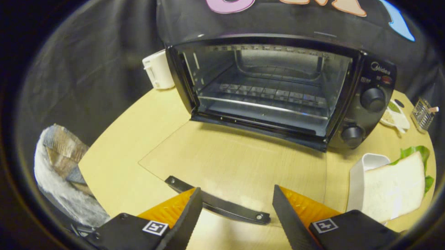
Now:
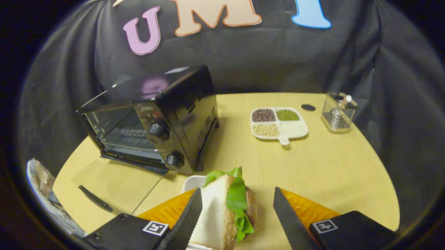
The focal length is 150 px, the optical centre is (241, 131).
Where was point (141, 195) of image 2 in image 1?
[286, 177]
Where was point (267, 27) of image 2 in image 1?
[371, 22]
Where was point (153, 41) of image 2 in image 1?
[244, 1]
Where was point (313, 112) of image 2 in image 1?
[403, 109]
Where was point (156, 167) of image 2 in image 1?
[307, 139]
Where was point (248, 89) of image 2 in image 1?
hidden
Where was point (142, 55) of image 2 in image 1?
[225, 13]
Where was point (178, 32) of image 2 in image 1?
out of view
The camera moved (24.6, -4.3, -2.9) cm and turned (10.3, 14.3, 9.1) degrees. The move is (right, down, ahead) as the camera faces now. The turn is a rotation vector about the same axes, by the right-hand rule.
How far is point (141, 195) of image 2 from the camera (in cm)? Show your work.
Same point in image 1: (286, 177)
Lens distortion: too large to triangulate
Depth ≈ 24.3 cm
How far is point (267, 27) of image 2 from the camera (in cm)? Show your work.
Same point in image 1: (371, 22)
Lens distortion: too large to triangulate
Depth ≈ 43.9 cm
